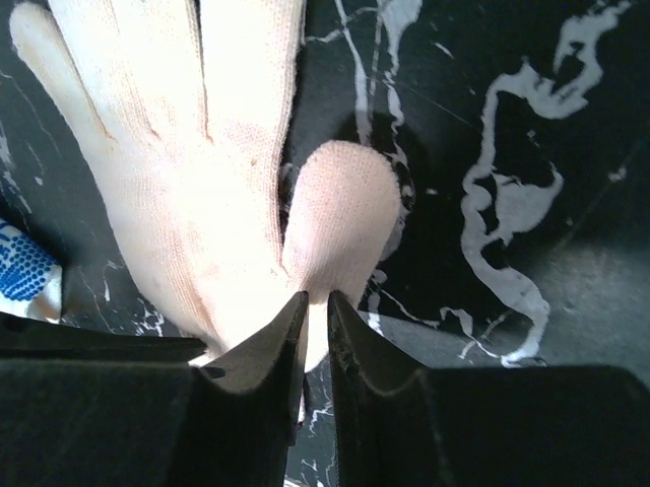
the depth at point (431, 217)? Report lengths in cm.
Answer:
11.7
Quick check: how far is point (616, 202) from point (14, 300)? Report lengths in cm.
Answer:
31.3
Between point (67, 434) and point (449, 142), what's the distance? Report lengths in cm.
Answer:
10.0
